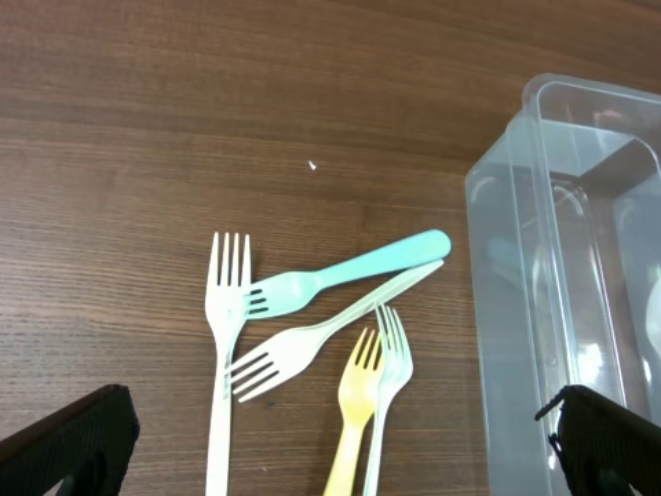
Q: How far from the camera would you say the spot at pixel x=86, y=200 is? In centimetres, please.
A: 28.3 centimetres
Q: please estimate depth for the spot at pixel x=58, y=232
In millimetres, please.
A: 273 millimetres
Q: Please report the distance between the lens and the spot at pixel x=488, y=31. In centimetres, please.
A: 40.3 centimetres
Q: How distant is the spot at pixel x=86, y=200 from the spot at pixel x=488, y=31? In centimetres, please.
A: 36.2 centimetres
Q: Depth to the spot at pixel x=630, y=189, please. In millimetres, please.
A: 341 millimetres
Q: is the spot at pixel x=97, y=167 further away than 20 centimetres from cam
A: Yes
